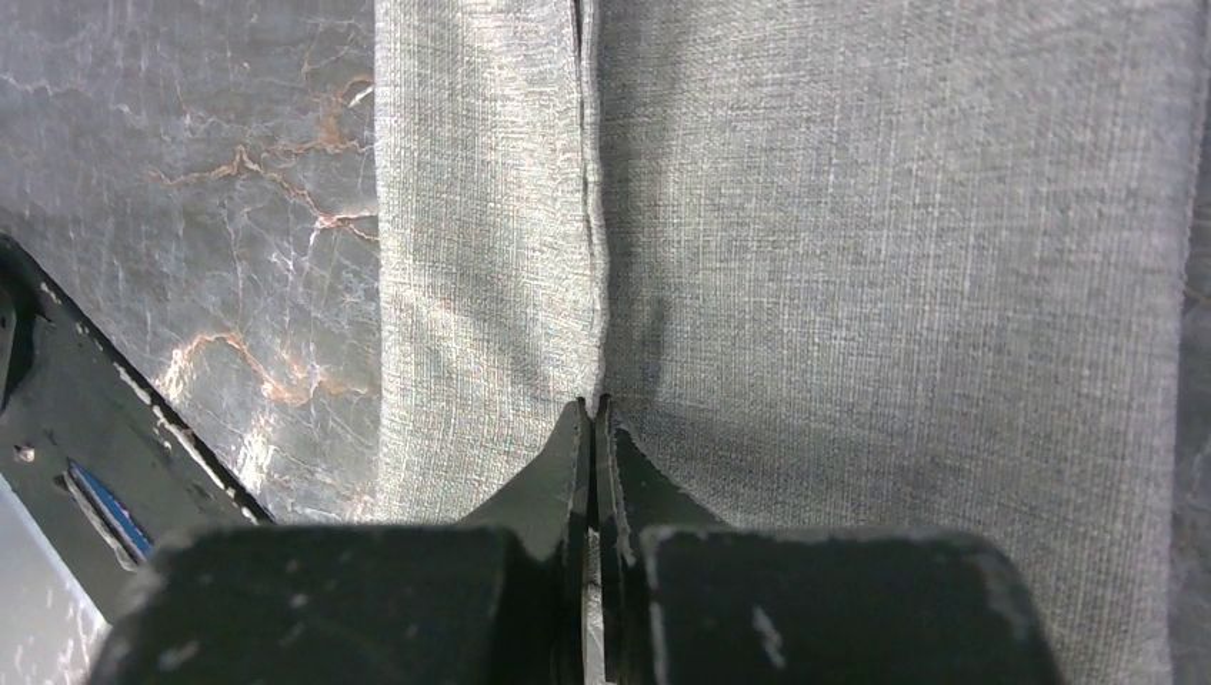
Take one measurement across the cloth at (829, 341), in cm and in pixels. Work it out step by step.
Physical size ≈ 16.7 cm
Endpoints: (383, 341), (1177, 341)
Size in pixels = 1177 − 383 = 794 px
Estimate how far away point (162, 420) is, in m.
0.253
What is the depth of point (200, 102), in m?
0.223
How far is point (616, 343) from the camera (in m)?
0.146
